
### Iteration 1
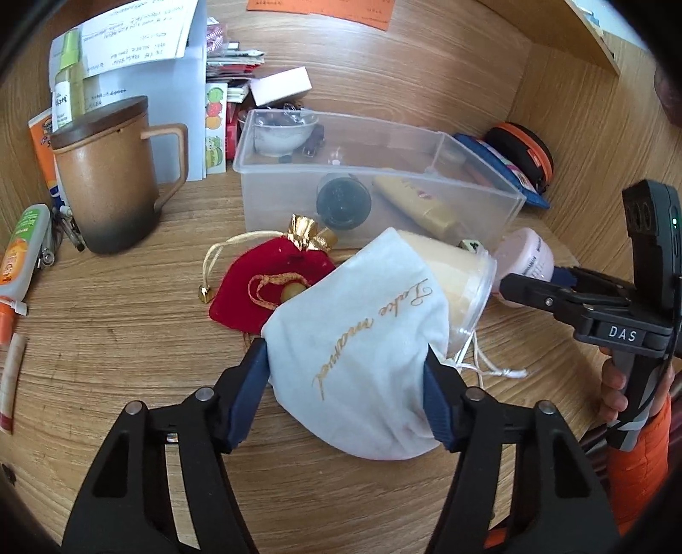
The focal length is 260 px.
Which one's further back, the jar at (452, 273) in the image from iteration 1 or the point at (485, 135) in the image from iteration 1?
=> The point at (485, 135) in the image from iteration 1.

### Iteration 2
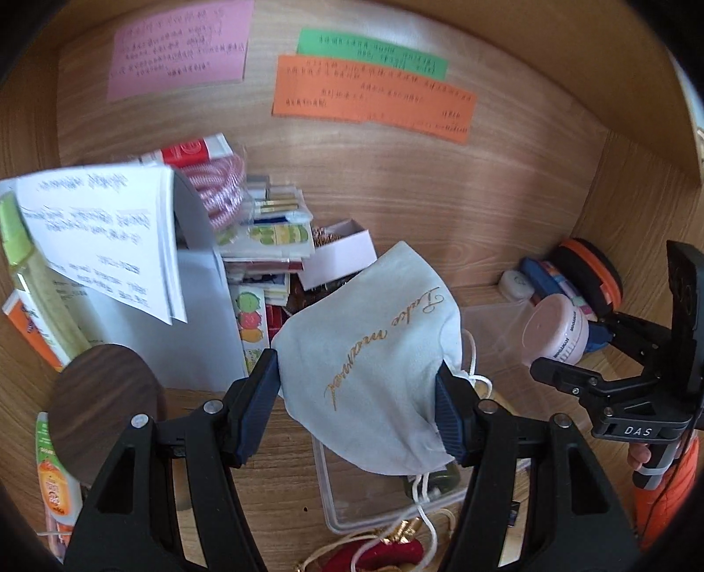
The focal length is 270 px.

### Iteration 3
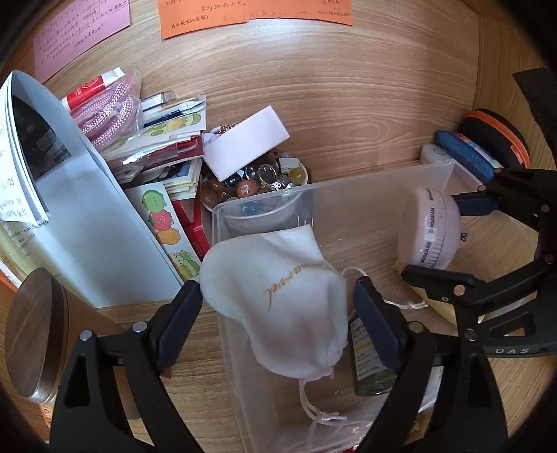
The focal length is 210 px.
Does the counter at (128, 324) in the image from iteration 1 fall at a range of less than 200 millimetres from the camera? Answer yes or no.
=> Yes.

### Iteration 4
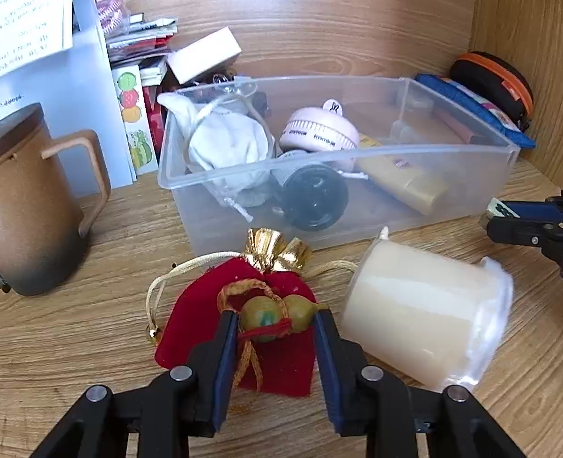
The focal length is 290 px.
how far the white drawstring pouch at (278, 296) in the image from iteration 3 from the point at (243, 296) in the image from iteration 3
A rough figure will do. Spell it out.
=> Eighteen millimetres.
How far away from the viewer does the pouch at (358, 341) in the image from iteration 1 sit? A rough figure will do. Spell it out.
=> One hundred two millimetres.
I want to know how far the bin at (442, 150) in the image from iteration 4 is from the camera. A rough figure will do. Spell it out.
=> One hundred fifty-one millimetres.
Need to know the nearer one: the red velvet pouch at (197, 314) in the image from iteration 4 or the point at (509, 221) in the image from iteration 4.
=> The red velvet pouch at (197, 314) in the image from iteration 4.
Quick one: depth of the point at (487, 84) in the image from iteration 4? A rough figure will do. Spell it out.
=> Three hundred eleven millimetres.
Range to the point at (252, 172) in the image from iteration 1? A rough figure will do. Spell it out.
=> One hundred thirty-nine millimetres.
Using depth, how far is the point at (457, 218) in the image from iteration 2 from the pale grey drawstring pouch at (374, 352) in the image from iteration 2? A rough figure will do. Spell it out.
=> Two hundred eighty-two millimetres.
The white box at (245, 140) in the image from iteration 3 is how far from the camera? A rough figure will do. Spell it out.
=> One hundred sixty-five millimetres.
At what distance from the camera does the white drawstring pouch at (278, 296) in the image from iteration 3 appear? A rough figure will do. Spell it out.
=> One hundred four millimetres.
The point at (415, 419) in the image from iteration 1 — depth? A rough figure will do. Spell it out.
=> Ninety-two millimetres.
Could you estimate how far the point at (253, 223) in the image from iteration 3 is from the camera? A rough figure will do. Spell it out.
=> One hundred seventy-five millimetres.
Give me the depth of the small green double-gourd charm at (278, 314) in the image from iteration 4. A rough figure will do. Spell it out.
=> One hundred five millimetres.
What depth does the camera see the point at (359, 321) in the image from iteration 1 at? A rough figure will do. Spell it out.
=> One hundred seven millimetres.
